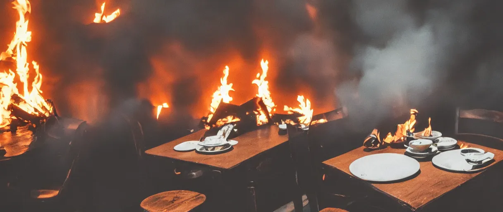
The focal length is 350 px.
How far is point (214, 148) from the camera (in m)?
3.146
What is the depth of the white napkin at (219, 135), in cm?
335.7
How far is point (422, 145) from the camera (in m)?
2.432
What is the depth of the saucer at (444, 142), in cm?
260.7
